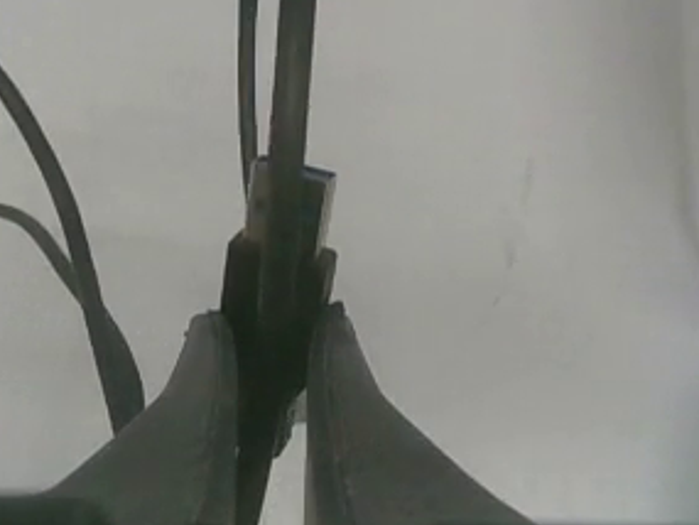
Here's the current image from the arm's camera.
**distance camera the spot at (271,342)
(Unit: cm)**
14.3 cm.

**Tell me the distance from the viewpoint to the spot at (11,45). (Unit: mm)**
517 mm.

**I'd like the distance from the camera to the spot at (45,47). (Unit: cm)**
51.7 cm.

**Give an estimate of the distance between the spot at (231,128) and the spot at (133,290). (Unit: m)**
0.100 m.

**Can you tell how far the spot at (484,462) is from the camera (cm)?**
47.1 cm.

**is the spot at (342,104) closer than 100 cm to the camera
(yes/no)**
Yes.

